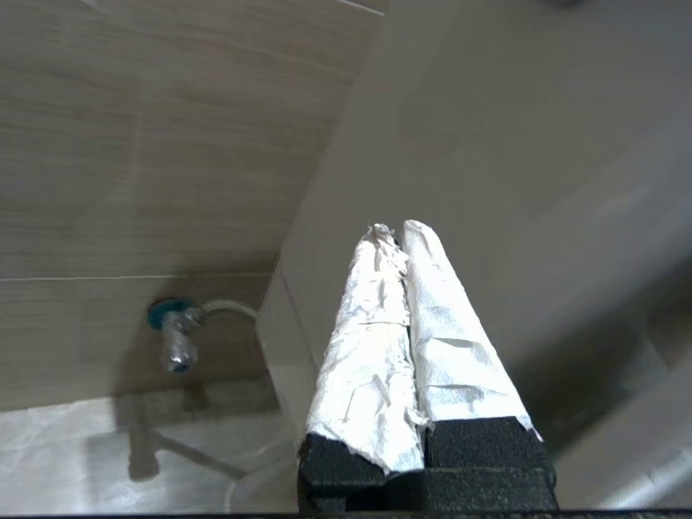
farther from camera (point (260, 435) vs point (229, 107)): point (260, 435)
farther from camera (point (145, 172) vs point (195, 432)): point (195, 432)
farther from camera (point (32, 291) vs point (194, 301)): point (194, 301)
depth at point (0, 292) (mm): 471
